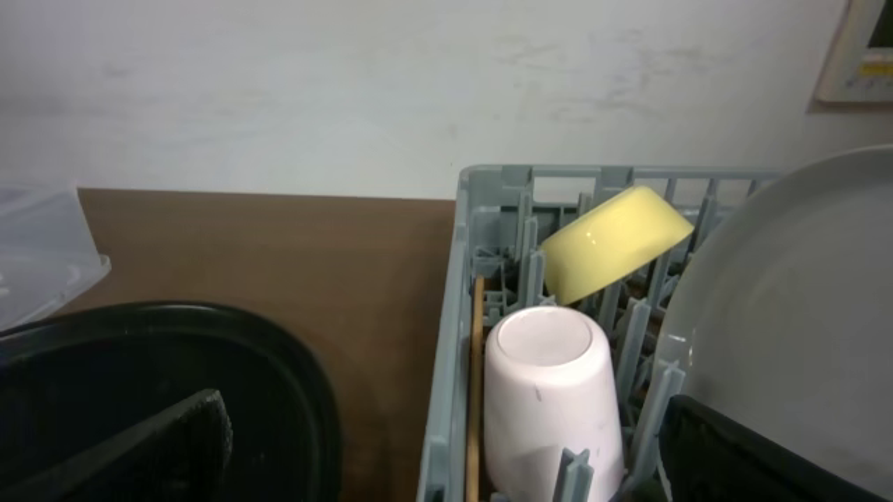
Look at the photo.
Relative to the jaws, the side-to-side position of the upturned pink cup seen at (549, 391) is 0.05 m right.
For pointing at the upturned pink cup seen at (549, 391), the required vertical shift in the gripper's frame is down.
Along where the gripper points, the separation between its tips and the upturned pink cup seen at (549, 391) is 0.08 m.
